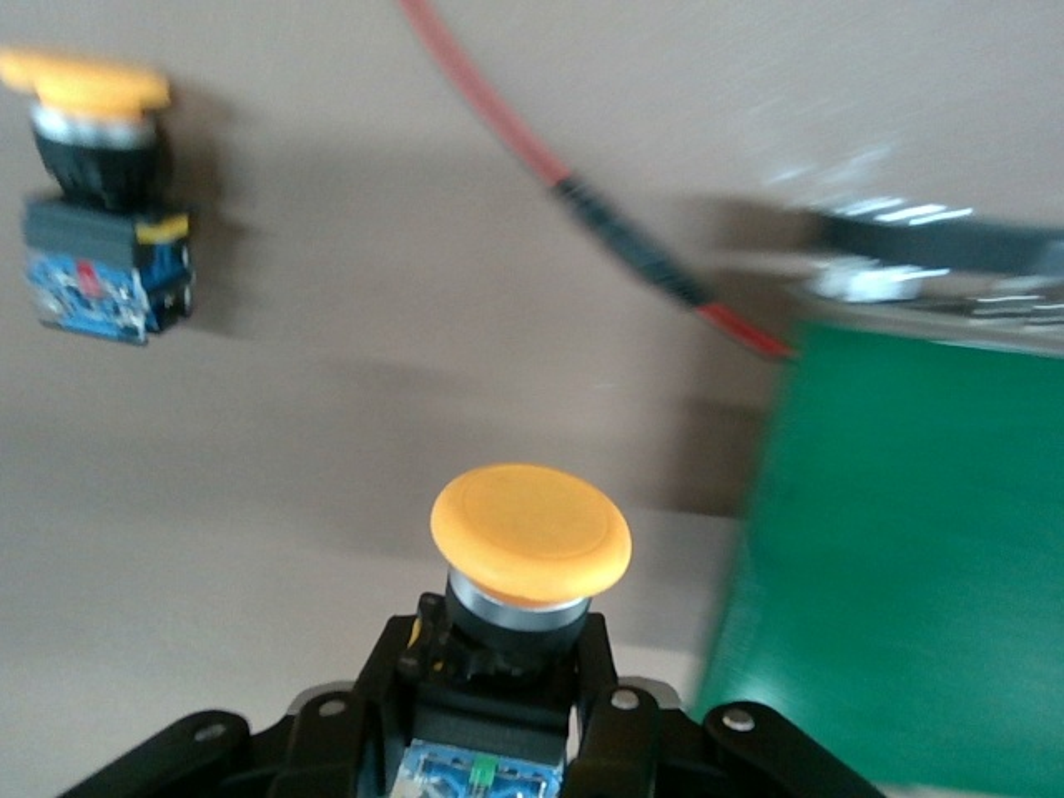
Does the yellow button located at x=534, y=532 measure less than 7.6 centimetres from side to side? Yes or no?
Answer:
Yes
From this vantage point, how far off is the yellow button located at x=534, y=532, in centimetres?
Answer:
I'd say 12 centimetres.
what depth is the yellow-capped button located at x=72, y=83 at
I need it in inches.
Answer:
The depth is 7 inches.
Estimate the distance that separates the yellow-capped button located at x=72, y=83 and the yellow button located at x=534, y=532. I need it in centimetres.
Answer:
Around 17 centimetres.
